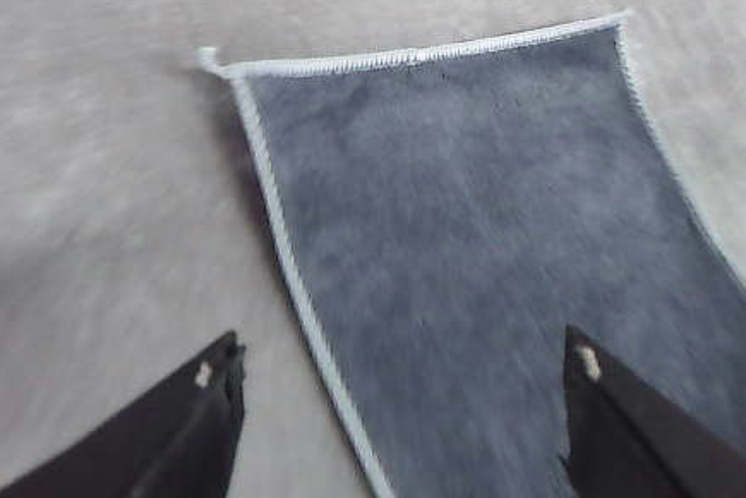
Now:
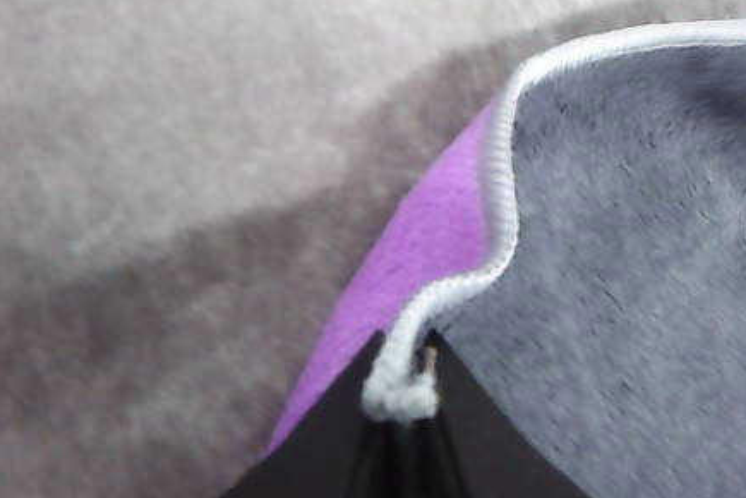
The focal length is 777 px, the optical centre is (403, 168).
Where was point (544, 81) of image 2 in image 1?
[432, 64]
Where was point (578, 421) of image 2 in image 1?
[465, 224]
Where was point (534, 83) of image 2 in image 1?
[425, 63]
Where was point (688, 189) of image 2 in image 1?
[546, 129]
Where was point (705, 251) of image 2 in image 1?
[563, 162]
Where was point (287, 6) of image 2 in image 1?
[295, 30]
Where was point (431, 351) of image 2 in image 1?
on the gripper
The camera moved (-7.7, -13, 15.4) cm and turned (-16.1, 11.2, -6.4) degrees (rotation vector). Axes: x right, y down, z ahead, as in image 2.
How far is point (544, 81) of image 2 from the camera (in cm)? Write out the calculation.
In image 1: (432, 64)
Lens distortion: small
Without the rotation = (432, 64) rotated by (16.1, -11.2, 6.4) degrees = (300, -181)
Disparity in y = -181 - 81 = -262 px
Pixels from centre = -181 - 168 = -349 px
Depth = (focal length * move down - pixels from centre * move ahead) / disparity = (777 * (-13) - (-349) * 15.4) / (-262) = (-10101 - (-5374.6)) / (-262) = -4726.4 / (-262) = 18.0 cm
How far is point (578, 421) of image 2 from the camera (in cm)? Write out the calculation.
In image 1: (465, 224)
Lens distortion: small
Without the rotation = (465, 224) rotated by (16.1, -11.2, 6.4) degrees = (317, 1)
Disparity in y = 1 - 421 = -420 px
Pixels from centre = 1 - 168 = -167 px
Depth = (focal length * move down - pixels from centre * move ahead) / disparity = (777 * (-13) - (-167) * 15.4) / (-420) = (-10101 - (-2571.8)) / (-420) = -7529.2 / (-420) = 17.9 cm
